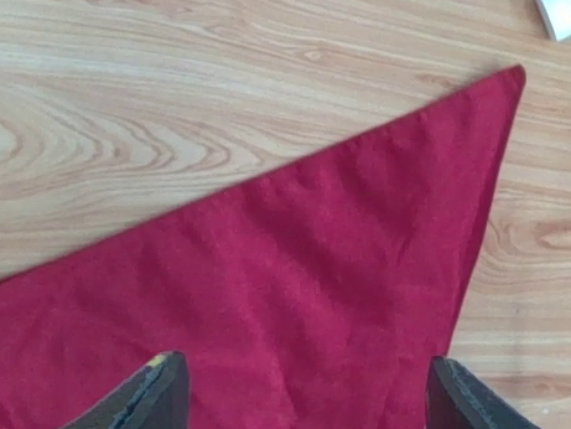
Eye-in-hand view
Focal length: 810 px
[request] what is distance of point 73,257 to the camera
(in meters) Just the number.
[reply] 0.369
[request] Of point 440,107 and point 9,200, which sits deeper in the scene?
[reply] point 440,107
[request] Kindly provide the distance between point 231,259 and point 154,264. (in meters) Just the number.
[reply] 0.039
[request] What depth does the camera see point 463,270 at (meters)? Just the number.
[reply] 0.464
